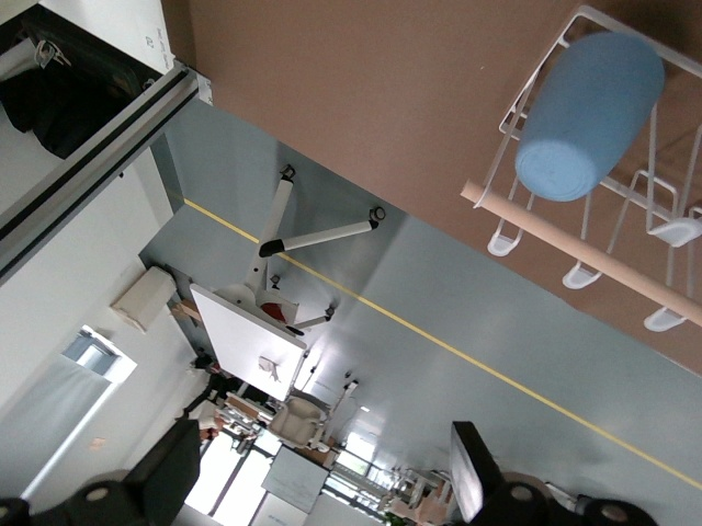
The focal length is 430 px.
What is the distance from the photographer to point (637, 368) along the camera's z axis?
196.9cm

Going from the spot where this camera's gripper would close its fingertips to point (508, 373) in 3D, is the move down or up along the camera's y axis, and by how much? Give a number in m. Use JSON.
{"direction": "down", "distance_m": 0.584}

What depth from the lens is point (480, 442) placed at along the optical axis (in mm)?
131

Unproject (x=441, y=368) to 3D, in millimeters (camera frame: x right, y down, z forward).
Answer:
(607, 705, 2965)

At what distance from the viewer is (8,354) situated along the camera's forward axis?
205.5 centimetres

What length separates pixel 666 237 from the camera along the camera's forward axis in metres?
0.28

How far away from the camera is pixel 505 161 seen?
0.48 meters

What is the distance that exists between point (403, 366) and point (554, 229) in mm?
3068

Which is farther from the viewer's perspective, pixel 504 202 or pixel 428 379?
pixel 428 379

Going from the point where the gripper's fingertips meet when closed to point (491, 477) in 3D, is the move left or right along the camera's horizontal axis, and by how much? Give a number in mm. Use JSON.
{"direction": "right", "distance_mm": 47}

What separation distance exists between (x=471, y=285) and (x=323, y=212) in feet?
2.64

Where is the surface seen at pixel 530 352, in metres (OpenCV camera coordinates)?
(0.949, 0.457, 2.285)

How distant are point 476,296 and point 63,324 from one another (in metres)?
2.20

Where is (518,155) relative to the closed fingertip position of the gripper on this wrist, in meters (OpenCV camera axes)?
(0.117, -0.136, 0.112)

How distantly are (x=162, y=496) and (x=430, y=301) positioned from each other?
2.27 meters

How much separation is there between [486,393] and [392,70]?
287.9cm

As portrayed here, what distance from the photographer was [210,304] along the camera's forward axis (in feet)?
5.33

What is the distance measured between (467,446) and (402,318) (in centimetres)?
255.4

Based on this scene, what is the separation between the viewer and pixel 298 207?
2167mm

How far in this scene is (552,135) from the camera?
258 mm

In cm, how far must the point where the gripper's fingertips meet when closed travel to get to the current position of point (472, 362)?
267.9

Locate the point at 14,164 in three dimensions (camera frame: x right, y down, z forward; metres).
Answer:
(-1.330, -0.403, 1.650)

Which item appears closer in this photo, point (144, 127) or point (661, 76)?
point (661, 76)

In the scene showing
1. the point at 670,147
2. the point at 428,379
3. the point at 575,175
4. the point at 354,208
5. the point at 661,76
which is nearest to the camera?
the point at 575,175

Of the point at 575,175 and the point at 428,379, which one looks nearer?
the point at 575,175

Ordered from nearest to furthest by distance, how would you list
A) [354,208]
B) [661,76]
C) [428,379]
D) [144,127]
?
[661,76], [144,127], [354,208], [428,379]

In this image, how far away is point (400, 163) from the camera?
1.819 ft
